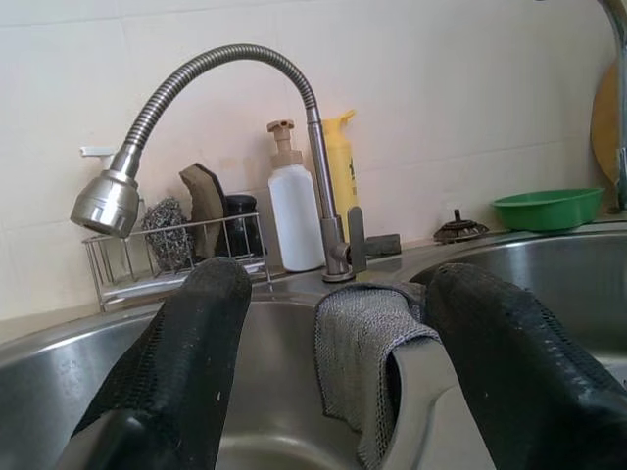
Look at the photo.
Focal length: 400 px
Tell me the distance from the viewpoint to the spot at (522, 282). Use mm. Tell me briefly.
The depth of the spot at (522, 282) is 500 millimeters.
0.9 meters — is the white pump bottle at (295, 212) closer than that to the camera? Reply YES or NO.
YES
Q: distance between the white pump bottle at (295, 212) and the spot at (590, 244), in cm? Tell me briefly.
Going straight from the white pump bottle at (295, 212) to the spot at (590, 244) covers 36 centimeters.
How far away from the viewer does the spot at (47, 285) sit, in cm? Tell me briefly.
In camera coordinates, the spot at (47, 285) has a depth of 51 centimeters.
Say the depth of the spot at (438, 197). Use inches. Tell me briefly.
The spot at (438, 197) lies at roughly 24 inches from the camera.
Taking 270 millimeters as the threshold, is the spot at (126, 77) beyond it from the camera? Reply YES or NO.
YES
